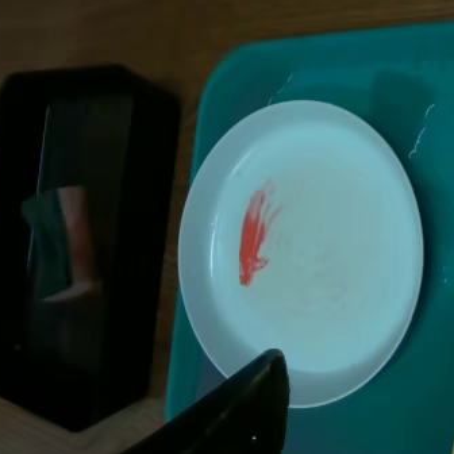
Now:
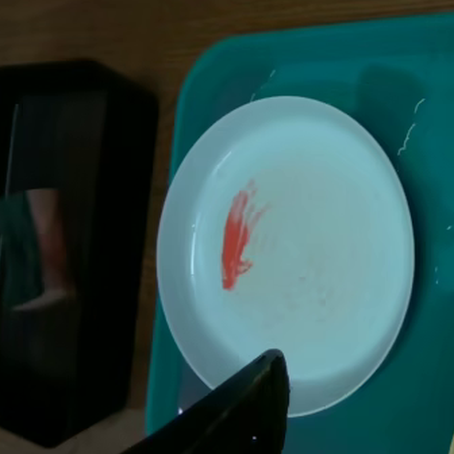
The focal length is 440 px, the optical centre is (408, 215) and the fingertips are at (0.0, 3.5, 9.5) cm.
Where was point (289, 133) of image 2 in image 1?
[305, 135]
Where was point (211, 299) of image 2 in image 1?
[229, 294]
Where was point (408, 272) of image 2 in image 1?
[417, 270]
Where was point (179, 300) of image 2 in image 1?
[198, 294]
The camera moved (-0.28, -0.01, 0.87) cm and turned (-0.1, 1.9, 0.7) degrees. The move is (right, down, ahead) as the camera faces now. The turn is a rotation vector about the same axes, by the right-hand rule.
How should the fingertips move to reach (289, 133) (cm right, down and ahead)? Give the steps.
In image 1: (305, 135)
Lens distortion: small
Corrected for the turn = (305, 135) rotated by (0.1, -1.9, -0.7) degrees = (288, 135)
Parallax in y = 135 − 133 = 2 px, too small to triangulate
Depth by eye ≈ 27.4 cm
Right of the camera = (x − centre x) × depth ÷ focal length = (289 − 408) × 27.4 ÷ 440 = -7.4 cm
Down from the camera = (y − centre y) × depth ÷ focal length = (133 − 215) × 27.4 ÷ 440 = -5.1 cm
From the fingertips = (right, down, depth) − fingertips = (-7.4, -5.1, 27.4) − (0.0, 3.5, 9.5) = (-7.4, -8.6, 17.9) cm
Would closing now pinch that exact spot? no
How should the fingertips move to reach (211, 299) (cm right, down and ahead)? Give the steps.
In image 1: (229, 294)
Lens distortion: small
Corrected for the turn = (229, 294) rotated by (0.1, -1.9, -0.7) degrees = (213, 297)
Parallax in x = 213 − 211 = 2 px, too small to triangulate
Depth by eye ≈ 29.4 cm
Right of the camera = (x − centre x) × depth ÷ focal length = (211 − 408) × 29.4 ÷ 440 = -13.2 cm
Down from the camera = (y − centre y) × depth ÷ focal length = (299 − 215) × 29.4 ÷ 440 = 5.6 cm
From the fingertips = (right, down, depth) − fingertips = (-13.2, 5.6, 29.4) − (0.0, 3.5, 9.5) = (-13.2, 2.1, 19.9) cm
Would closing now pinch that exact spot? no
